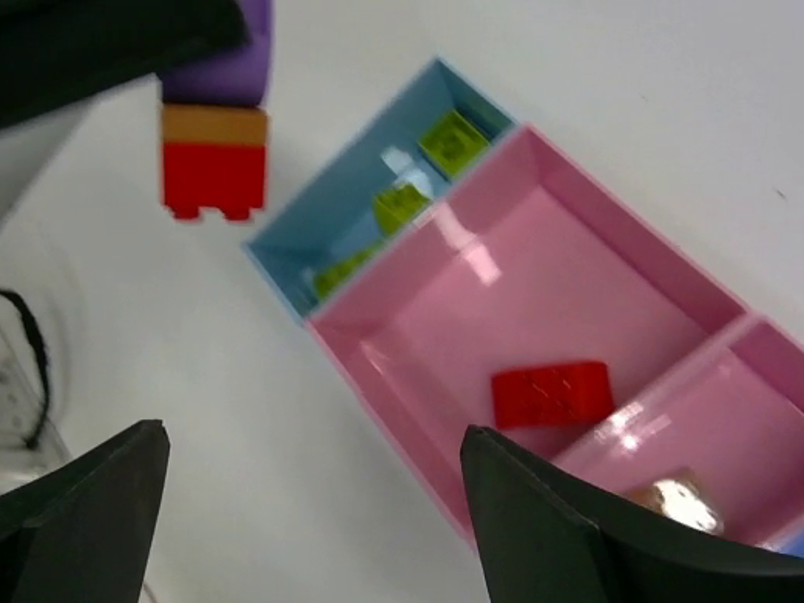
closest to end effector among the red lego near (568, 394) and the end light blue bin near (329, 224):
the red lego
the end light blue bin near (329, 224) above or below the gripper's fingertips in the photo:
above
